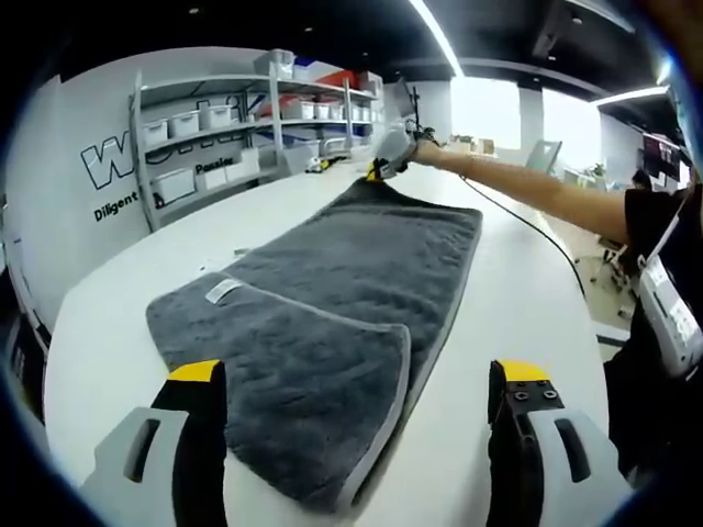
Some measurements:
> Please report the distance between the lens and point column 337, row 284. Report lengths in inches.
11.1 in.
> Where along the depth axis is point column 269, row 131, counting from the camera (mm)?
2690 mm.
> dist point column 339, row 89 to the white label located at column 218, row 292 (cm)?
379.7 cm.
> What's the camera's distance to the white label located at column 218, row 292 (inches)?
10.7 in.
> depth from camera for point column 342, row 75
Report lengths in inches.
144.3 in.
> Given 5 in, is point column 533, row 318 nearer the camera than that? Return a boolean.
False
